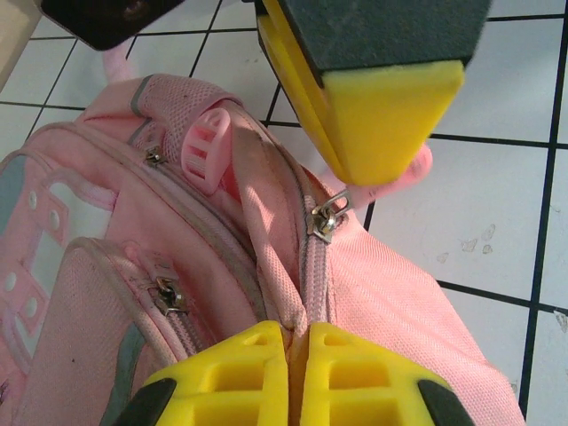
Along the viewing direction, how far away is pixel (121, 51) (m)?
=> I'd say 0.395 m.
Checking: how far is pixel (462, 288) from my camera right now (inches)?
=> Somewhere near 8.2 in.
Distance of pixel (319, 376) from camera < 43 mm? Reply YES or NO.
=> NO
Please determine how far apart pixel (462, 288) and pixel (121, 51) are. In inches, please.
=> Approximately 16.4 in.
